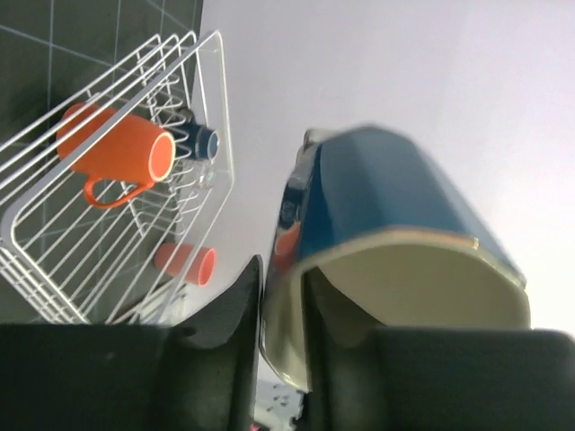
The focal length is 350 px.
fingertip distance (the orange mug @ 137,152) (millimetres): 288
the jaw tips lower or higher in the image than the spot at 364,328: higher
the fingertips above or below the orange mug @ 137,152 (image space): below
